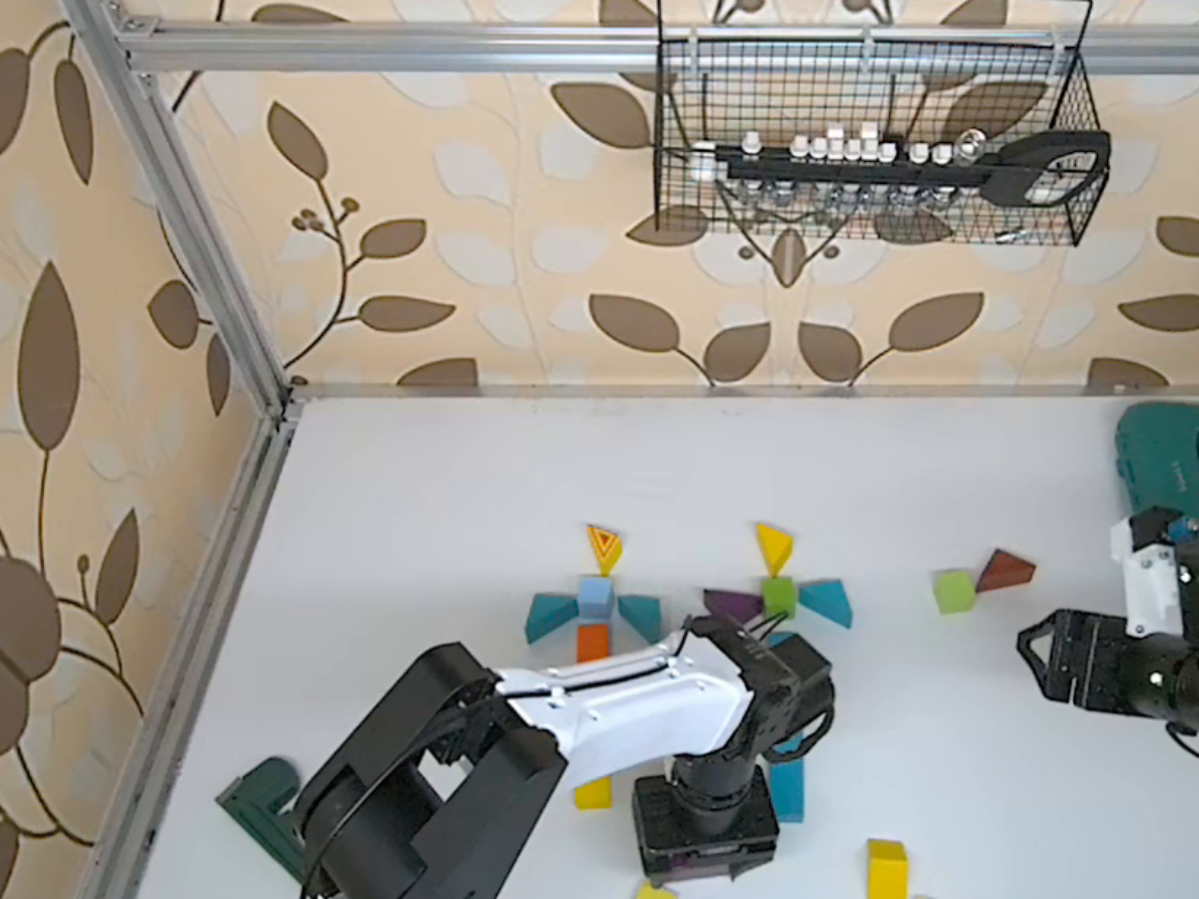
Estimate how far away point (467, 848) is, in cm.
48.4
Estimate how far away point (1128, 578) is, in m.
0.756
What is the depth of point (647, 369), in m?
1.241
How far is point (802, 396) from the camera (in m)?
1.254
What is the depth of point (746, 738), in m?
0.689
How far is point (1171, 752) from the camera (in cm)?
71.9
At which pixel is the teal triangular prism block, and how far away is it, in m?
(544, 613), 1.007 m
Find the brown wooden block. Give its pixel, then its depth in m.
(1003, 569), 1.049 m
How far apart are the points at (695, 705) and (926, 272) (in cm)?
67.4
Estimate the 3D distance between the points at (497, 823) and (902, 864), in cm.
48.5
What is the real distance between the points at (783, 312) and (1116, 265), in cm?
35.4
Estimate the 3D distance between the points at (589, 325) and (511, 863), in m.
0.778
